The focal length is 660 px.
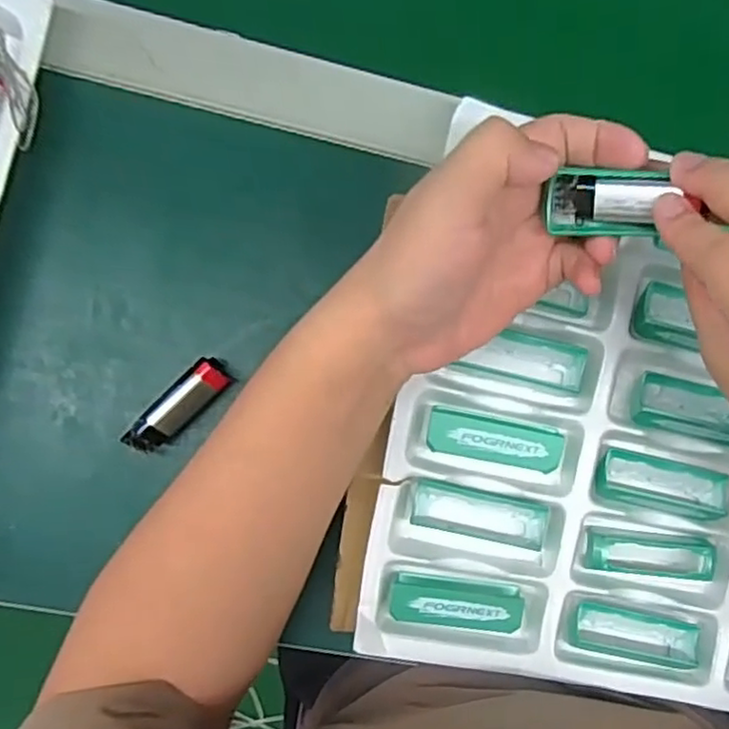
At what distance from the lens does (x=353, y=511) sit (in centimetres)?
39.4

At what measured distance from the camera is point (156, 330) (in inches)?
16.90

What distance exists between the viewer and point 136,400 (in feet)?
1.424

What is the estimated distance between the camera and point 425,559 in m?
0.376

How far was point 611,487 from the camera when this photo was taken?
0.366m

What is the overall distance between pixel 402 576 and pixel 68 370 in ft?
0.732

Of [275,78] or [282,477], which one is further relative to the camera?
[275,78]

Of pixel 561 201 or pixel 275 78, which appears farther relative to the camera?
pixel 275 78

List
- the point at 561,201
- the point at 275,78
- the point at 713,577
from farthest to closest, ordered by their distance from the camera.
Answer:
the point at 275,78
the point at 713,577
the point at 561,201

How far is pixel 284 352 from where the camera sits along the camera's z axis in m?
0.316

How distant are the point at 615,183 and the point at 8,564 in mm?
403

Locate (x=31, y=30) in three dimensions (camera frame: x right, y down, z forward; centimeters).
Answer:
(-15.7, -15.8, 42.8)

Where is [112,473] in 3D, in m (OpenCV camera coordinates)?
(-0.146, 0.072, 0.437)

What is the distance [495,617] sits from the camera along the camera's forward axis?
14.18 inches

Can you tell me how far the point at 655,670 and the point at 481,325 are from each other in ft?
0.776

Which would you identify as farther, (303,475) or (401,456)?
(401,456)

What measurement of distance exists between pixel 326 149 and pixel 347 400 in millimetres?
170

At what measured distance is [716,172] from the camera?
0.264 meters

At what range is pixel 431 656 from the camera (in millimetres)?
372

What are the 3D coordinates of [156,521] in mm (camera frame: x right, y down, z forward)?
(-98, 81, 345)

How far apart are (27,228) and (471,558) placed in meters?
0.299

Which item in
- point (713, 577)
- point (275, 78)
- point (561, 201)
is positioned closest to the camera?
point (561, 201)

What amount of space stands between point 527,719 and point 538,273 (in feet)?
0.785
